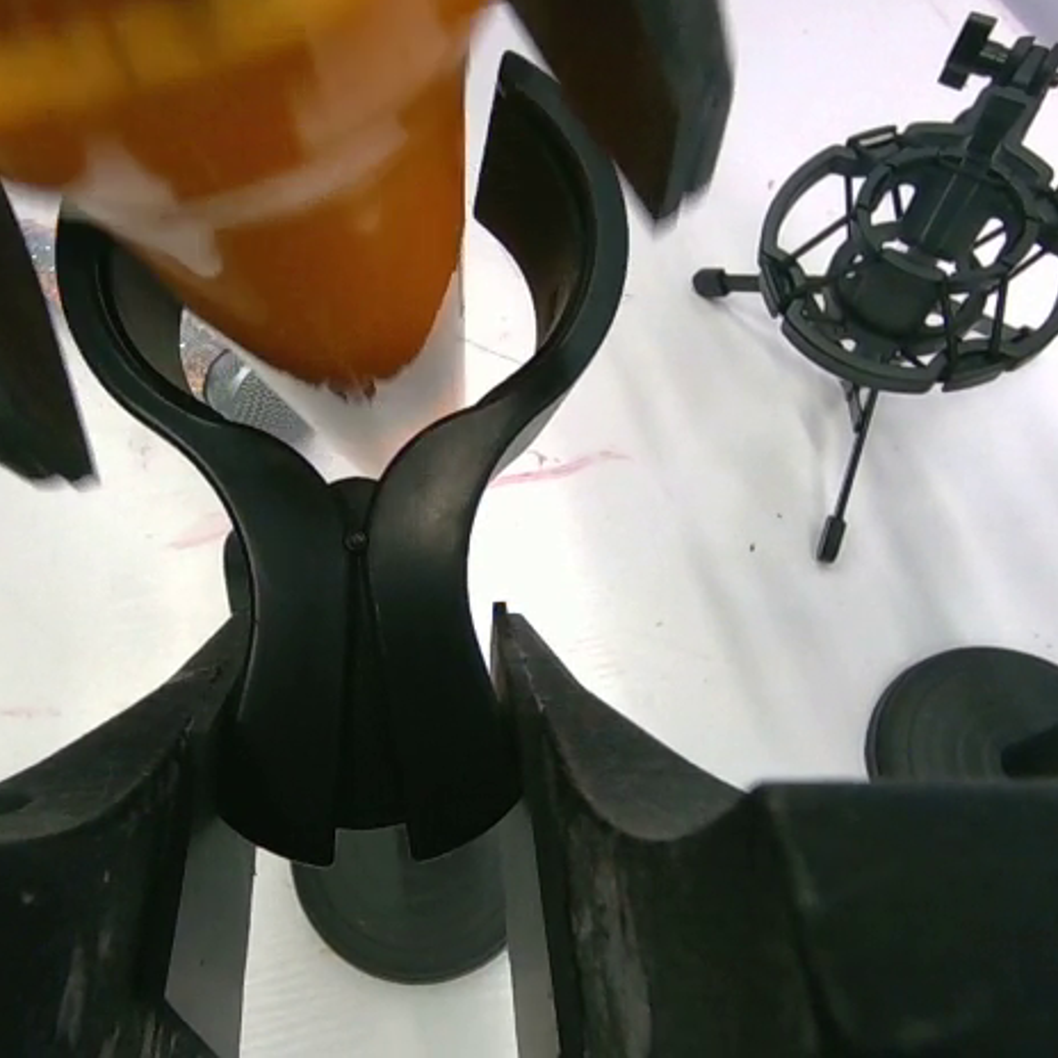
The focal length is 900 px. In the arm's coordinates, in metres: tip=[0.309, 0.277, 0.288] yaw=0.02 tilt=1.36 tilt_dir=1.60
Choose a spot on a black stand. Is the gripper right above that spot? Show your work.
Black stand: pixel (899, 311)
Where the gripper would land: (384, 633)
Error right in the image ~ 0.157 m
Error up in the image ~ 0.139 m
Image right, in the arm's axes = (cos(yaw), sin(yaw)) = (cos(0.02), sin(0.02)) = (1.000, 0.020)
Image up, in the arm's axes = (-sin(yaw), cos(yaw)) = (-0.020, 1.000)
Move = error right * image right + error up * image up = 0.157 * (1.000, 0.020) + 0.139 * (-0.020, 1.000) = (0.154, 0.142) m
Target = tip + move = (0.309, 0.277) + (0.154, 0.142) = (0.463, 0.419) m
Length of the move = sqrt(0.154**2 + 0.142**2) = 0.209 m
Lined up (within 0.02 m)? 0.209 >= 0.02, so no
